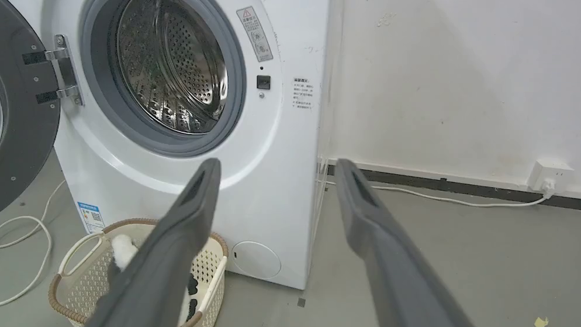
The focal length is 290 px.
camera-to-point x=437, y=13 minus camera-to-point x=17, y=318? Tell me briefly. -> Behind point x=17, y=318, at a greater camera distance, sits point x=437, y=13, by 22.1 cm.
From this vantage point, how far off is point x=272, y=119? Tell me briefly. -> Point x=272, y=119 is at a depth of 47.7 cm.
Judging from the image, how far is point x=415, y=205 from point x=17, y=318? Tell me briefly. -> The 3D distance between point x=415, y=205 and point x=17, y=318 comes to 109.8 cm.
What distance is point x=469, y=151 from the camera at? Tell me briefly. -> From the viewpoint of this photo, point x=469, y=151 is 95.7 cm away.
